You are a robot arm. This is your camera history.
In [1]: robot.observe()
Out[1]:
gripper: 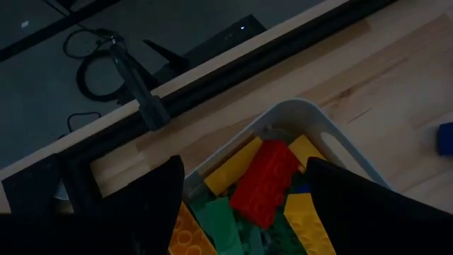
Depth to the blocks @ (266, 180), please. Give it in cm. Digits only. 17.3
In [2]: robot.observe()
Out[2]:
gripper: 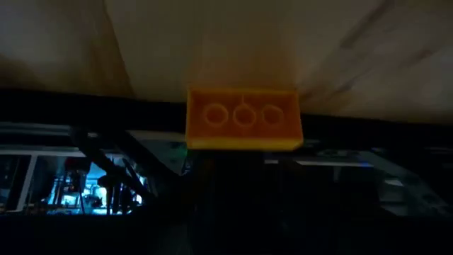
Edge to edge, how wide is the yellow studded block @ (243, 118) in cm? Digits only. 3.5
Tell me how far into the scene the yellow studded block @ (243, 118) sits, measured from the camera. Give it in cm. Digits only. 12.4
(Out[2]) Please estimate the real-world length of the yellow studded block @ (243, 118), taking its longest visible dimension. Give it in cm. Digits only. 6.2
